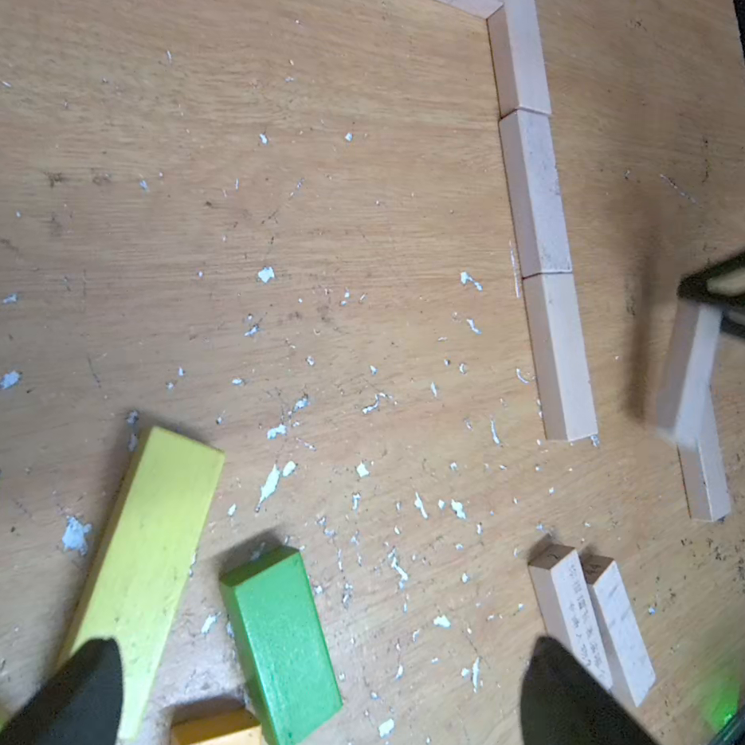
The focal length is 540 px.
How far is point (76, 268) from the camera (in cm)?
18.9
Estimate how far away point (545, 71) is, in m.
0.351
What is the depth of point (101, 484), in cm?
18.5
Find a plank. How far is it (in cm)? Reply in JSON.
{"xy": [629, 660], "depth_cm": 30.2}
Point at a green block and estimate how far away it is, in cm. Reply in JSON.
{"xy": [268, 593], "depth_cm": 19.7}
